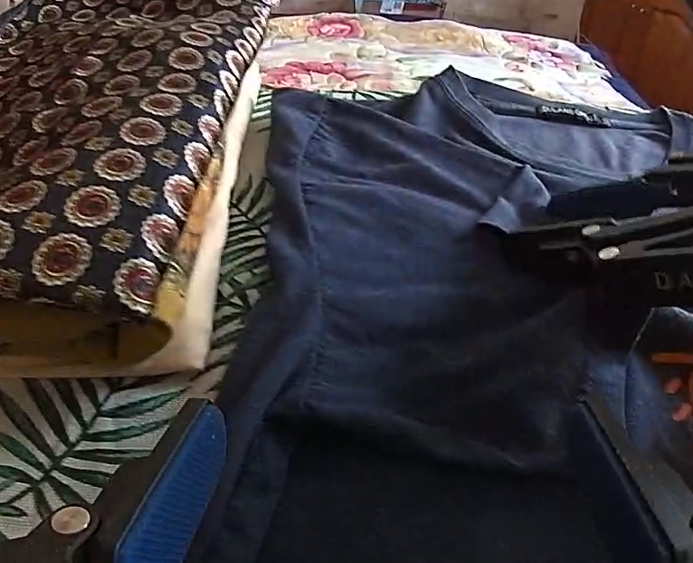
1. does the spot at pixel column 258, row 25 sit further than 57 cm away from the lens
No.
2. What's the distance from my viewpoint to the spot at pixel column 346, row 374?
17.5 cm.
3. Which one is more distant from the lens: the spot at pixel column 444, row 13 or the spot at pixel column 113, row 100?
The spot at pixel column 444, row 13.
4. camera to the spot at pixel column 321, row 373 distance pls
17.4 cm.
